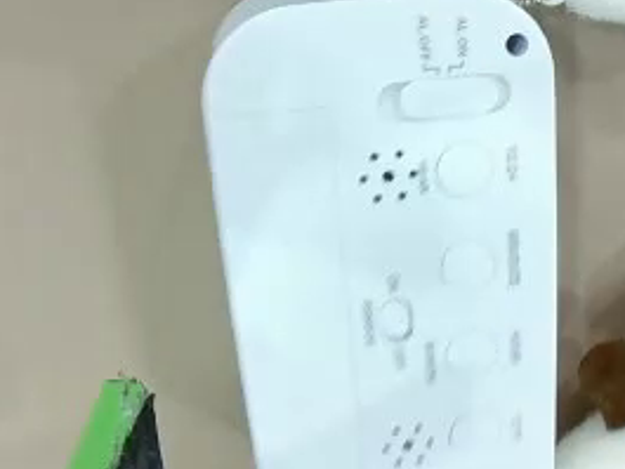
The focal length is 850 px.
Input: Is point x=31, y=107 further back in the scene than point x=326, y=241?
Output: yes
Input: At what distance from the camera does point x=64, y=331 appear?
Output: Point x=64, y=331 sits about 225 millimetres away.
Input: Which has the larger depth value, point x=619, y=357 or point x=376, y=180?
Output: The more distant is point x=619, y=357.
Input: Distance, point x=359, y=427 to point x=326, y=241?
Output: Somewhere around 44 millimetres.
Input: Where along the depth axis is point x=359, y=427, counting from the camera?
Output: Looks like 184 millimetres.
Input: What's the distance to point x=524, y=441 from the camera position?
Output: About 187 millimetres from the camera.
